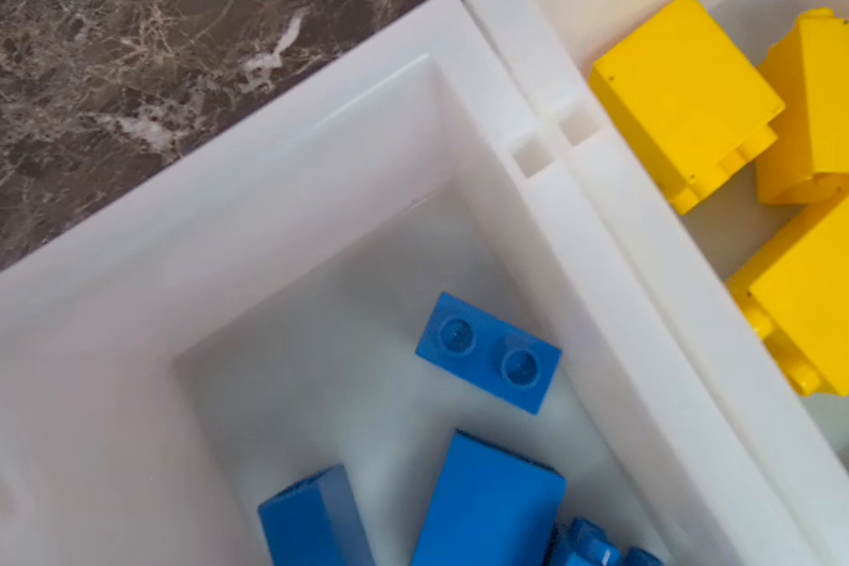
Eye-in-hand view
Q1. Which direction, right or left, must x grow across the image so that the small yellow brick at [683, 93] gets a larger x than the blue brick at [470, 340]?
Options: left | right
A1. right

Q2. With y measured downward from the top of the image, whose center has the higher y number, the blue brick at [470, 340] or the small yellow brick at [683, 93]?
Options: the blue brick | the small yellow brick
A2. the blue brick

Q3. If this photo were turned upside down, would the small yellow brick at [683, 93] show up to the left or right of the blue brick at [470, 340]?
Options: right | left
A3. left

